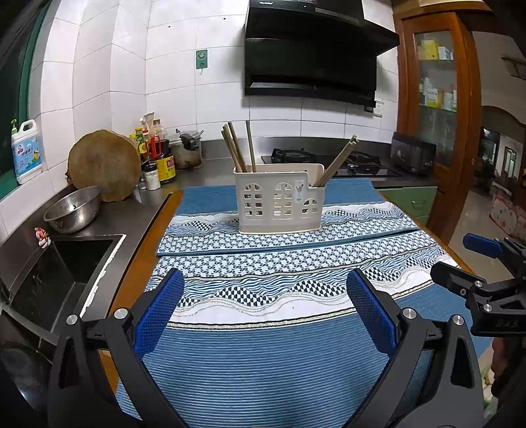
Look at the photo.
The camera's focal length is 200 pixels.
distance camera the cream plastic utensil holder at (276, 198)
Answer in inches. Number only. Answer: 16.4
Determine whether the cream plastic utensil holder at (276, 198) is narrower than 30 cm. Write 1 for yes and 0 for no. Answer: 1
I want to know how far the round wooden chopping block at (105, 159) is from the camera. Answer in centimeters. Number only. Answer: 58.4
